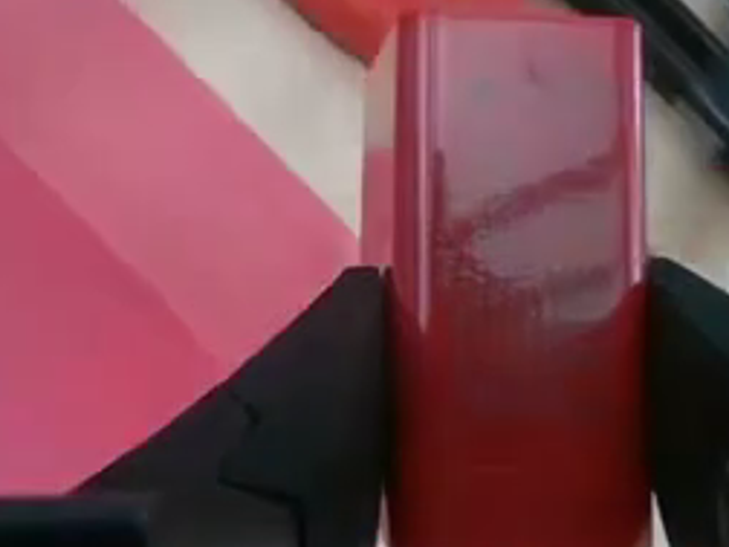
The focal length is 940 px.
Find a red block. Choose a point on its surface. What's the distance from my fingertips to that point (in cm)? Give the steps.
Where the fingertips would meet: pixel (519, 310), depth ~ 11.0 cm
Red block: pixel (504, 96), depth ~ 9.8 cm
Forward = object depth - fingertip depth = 9.8 - 11.0 = -1.2 cm
Right of the fingertips ~ -0.2 cm
Down from the fingertips ~ -2.4 cm
Total distance = sqrt(forward**2 + right**2 + down**2) = sqrt((-1.2)**2 + (-0.2)**2 + (-2.4)**2) = 2.7 cm
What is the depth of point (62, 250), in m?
0.275
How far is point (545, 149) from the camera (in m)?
0.098
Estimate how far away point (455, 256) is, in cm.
9.4
